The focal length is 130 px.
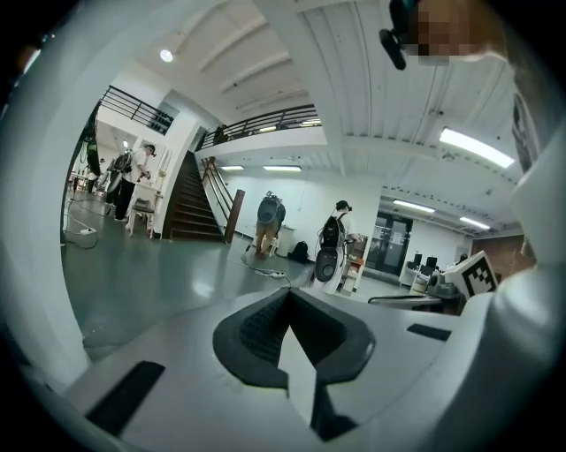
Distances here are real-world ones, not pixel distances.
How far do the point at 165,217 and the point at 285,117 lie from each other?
365.2cm

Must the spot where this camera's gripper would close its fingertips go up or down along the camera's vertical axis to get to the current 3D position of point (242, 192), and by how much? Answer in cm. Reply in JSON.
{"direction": "up", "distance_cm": 79.4}

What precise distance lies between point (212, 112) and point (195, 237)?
6171mm

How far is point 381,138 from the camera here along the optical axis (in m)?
1.74

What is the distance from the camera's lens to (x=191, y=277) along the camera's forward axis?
111.0 centimetres

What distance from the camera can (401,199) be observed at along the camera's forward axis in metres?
2.88

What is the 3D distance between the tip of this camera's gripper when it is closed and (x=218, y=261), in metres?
1.96

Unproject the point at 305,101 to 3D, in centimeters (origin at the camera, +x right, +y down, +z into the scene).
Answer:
(79.2, -485.1, 407.4)

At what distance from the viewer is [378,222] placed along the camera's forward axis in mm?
4867

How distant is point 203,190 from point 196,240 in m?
2.06

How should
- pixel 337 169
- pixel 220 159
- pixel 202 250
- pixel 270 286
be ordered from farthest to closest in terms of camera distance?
pixel 220 159 → pixel 337 169 → pixel 202 250 → pixel 270 286

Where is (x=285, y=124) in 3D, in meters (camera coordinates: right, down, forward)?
(-0.003, -2.591, 2.949)

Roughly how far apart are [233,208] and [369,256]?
5.25 meters

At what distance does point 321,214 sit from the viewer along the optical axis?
337.1 centimetres

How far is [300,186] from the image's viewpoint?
379.0cm

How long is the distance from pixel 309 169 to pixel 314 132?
4.800 ft

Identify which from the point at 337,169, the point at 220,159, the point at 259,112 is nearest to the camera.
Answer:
the point at 337,169

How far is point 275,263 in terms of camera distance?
2.54 metres

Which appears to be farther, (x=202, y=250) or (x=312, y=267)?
(x=312, y=267)

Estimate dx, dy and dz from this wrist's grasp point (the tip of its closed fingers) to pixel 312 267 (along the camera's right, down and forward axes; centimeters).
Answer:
(64.0, 96.1, 293.2)

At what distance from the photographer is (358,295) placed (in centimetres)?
252.6

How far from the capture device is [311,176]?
3.68 meters

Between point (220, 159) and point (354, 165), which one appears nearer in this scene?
point (354, 165)

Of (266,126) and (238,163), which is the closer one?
(266,126)

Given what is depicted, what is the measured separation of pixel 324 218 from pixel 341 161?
1.44 metres

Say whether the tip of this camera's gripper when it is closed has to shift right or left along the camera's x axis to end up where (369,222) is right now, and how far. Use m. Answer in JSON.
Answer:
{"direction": "right", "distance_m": 1.971}

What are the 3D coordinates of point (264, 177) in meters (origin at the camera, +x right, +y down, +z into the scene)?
(-0.708, -1.622, 4.445)
